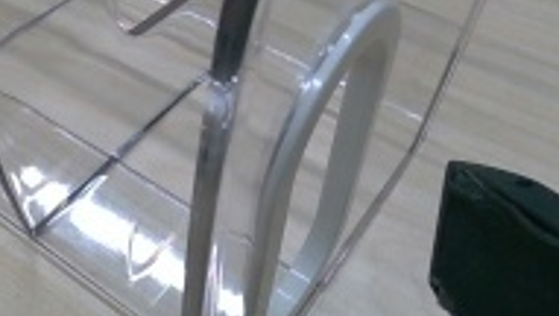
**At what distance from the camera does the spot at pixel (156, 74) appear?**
It's about 24.4 cm away.

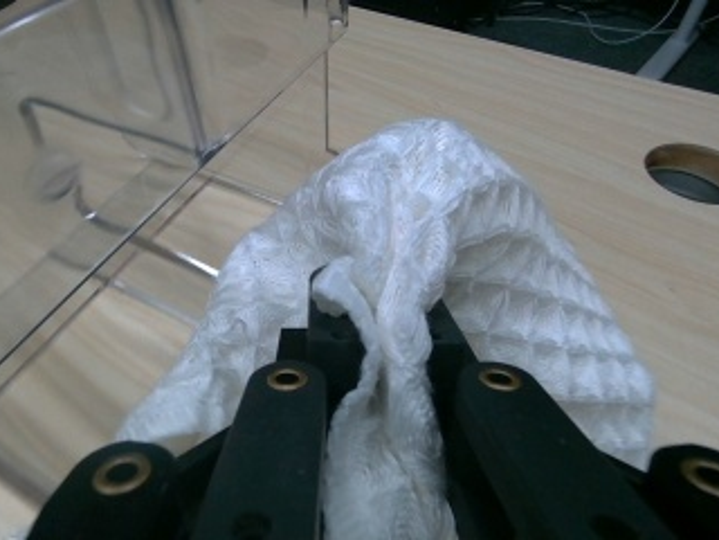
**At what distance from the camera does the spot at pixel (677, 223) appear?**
It's about 24.0 cm away.

